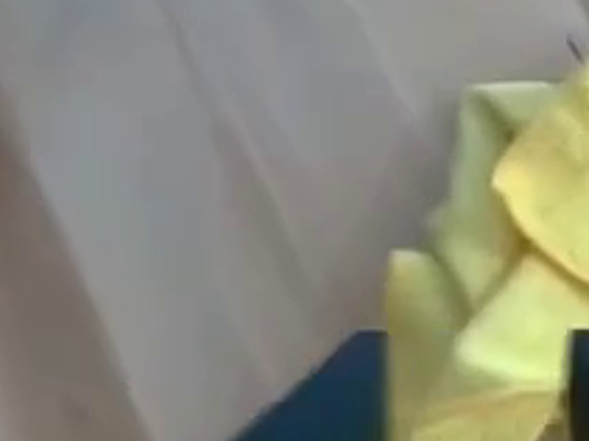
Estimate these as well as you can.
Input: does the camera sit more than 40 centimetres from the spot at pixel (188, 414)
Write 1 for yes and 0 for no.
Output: 0
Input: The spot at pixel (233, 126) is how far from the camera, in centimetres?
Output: about 35.2 centimetres
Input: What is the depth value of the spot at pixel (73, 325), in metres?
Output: about 0.333 metres
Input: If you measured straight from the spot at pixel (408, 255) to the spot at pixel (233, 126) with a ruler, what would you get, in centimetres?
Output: about 8.5 centimetres
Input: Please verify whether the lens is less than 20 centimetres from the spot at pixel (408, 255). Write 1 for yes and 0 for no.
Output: 0
